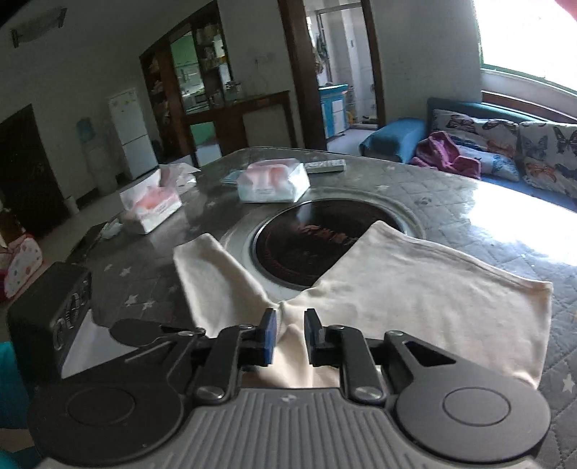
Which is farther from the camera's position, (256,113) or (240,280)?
(256,113)

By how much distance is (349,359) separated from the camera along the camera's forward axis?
0.074 metres

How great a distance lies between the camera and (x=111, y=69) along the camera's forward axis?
287.6cm

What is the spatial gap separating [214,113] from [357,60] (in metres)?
2.612

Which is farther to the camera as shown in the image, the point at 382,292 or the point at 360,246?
the point at 360,246

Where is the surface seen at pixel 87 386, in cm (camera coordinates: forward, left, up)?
(4.7, 5.1, -3.5)

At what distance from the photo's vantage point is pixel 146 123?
3.639m

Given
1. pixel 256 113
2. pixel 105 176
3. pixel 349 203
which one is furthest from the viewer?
pixel 105 176

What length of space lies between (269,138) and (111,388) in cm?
267.2

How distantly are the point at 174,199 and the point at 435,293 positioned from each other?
0.567 m

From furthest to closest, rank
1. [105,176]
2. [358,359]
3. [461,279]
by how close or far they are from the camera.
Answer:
[105,176]
[461,279]
[358,359]

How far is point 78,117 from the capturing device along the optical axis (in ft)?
9.270

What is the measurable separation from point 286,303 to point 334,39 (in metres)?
4.530

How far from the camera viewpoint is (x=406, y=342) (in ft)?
0.267

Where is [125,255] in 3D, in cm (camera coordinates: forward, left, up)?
(46.0, 32.5, -1.2)

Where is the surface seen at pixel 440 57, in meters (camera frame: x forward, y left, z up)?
(1.290, -1.071, 1.360)

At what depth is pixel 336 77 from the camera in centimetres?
360.4

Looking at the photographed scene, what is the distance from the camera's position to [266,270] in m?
0.375

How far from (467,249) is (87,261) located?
0.740 meters

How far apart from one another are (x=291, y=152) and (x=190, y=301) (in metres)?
0.641

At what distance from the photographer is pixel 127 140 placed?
334.1 cm

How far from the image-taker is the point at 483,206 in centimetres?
42.5
